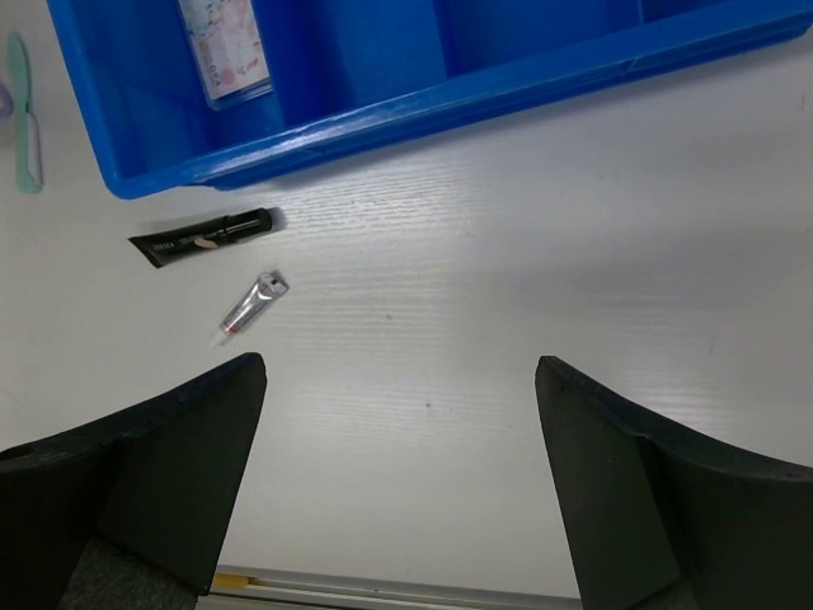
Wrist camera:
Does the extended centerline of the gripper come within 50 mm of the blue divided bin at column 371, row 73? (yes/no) Yes
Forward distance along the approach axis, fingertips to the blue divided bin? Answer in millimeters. 200 mm
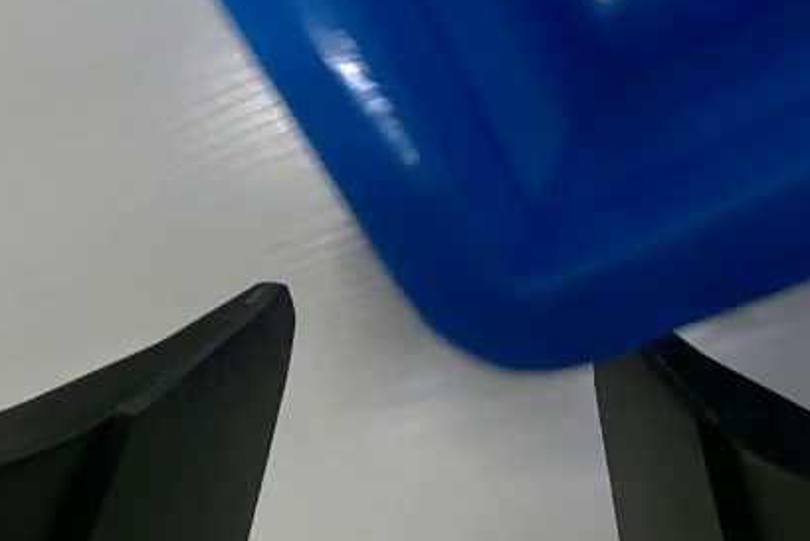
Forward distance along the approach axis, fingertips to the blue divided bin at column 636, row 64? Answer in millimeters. 28 mm
